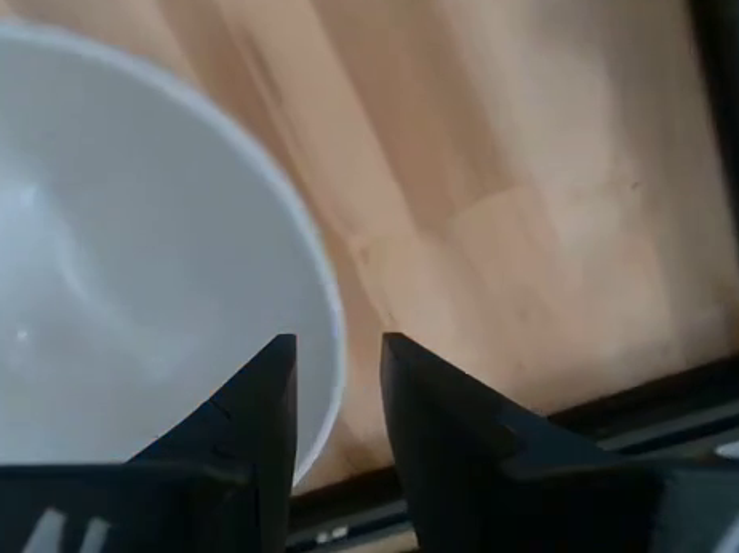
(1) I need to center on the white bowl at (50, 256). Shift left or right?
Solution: left
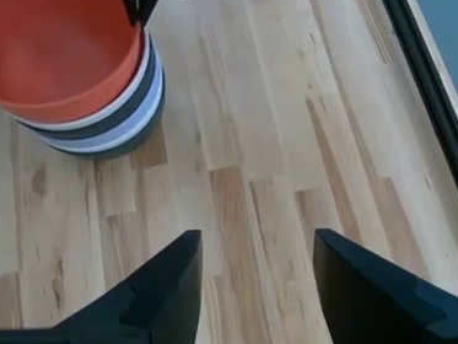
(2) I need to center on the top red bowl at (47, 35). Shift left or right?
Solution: left
